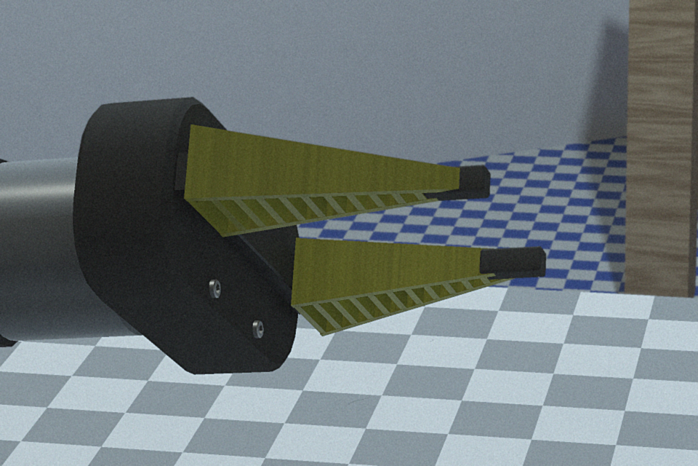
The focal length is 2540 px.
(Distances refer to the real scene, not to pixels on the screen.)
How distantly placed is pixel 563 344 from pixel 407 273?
0.31 m

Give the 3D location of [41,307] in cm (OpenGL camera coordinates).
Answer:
(-8.5, -2.1, -70.2)

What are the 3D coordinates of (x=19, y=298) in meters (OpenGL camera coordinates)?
(-0.091, -0.018, -0.702)

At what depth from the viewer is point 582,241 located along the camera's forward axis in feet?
11.24

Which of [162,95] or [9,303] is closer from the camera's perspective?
[9,303]

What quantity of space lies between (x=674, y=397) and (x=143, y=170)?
0.36m

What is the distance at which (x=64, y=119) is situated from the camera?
3.52m

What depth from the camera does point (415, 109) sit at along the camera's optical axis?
12.186 feet

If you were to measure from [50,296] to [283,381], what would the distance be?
299mm

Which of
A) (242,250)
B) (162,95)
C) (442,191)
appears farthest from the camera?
(162,95)

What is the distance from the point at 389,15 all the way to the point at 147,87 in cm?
36.9

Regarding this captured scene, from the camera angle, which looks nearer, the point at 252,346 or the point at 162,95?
the point at 252,346

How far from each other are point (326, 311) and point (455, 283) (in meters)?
0.04

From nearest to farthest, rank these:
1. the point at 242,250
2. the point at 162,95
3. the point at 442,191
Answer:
1. the point at 442,191
2. the point at 242,250
3. the point at 162,95

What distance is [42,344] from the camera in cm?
103.2

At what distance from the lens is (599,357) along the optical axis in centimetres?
100.6

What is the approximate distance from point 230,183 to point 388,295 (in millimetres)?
86

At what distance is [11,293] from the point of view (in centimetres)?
70.2

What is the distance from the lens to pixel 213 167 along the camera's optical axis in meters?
0.65

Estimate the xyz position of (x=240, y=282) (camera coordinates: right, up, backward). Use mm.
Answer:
(-30, -14, -703)

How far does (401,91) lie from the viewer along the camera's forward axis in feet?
12.13

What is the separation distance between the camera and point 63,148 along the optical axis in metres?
3.54

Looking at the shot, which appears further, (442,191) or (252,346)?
(252,346)
